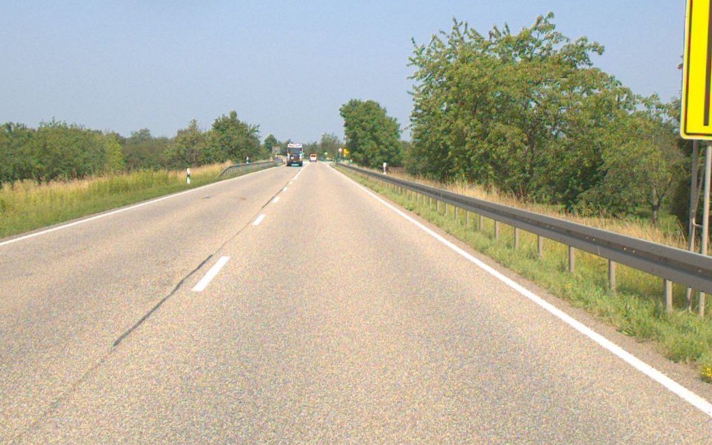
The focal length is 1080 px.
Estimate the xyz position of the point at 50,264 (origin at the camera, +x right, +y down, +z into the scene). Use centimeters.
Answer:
(-425, 56, 1502)

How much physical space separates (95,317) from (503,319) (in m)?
3.92

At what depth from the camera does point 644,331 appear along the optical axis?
9.75 metres

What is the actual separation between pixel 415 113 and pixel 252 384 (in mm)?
52444

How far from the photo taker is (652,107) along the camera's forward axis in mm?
39173

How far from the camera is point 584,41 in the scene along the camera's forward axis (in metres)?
41.8

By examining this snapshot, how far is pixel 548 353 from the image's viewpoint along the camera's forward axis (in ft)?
29.3

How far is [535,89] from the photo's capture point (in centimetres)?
3961

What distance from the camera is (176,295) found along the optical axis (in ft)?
39.1

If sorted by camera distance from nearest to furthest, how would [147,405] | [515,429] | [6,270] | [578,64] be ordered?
[515,429]
[147,405]
[6,270]
[578,64]

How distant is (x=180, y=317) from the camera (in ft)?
33.7

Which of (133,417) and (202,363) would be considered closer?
(133,417)

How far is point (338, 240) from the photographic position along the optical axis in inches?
791

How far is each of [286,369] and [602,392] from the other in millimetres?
2257

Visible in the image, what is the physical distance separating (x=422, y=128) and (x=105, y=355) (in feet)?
157

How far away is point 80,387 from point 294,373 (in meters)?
1.51

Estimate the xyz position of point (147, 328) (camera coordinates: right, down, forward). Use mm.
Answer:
(-1876, 903, 9730)

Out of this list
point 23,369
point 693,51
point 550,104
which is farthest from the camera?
point 550,104

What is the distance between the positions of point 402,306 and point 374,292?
100 cm

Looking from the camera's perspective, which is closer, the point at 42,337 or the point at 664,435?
the point at 664,435

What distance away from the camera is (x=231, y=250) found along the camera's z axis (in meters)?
17.8

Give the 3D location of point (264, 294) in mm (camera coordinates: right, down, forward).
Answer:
(-1038, 773, 12308)

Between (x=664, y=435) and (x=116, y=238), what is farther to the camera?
(x=116, y=238)
